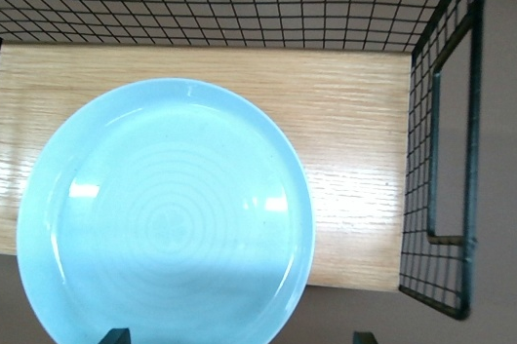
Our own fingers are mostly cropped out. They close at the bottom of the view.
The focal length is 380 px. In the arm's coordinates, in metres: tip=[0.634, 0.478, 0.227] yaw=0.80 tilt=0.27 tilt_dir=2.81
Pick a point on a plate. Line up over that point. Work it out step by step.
Plate: at (165, 223)
Spot straight below the gripper: (263, 317)
Offset right in the picture ≈ -0.064 m
Offset up in the picture ≈ 0.058 m
Picture right, in the arm's axes = (cos(yaw), sin(yaw)) = (cos(0.80), sin(0.80)) = (0.697, 0.717)
Picture up, in the arm's axes = (-sin(yaw), cos(yaw)) = (-0.717, 0.697)
Move = offset right × picture right + offset up × picture up = -0.064 × (0.697, 0.717) + 0.058 × (-0.717, 0.697) = (-0.086, -0.005) m
Target = tip + move = (0.634, 0.478) + (-0.086, -0.005) = (0.548, 0.473) m
Length of the move = √((-0.086)² + (-0.005)²) = 0.086 m
Lined up before moving (within 0.02 m)? 0.086 ≥ 0.02, so no
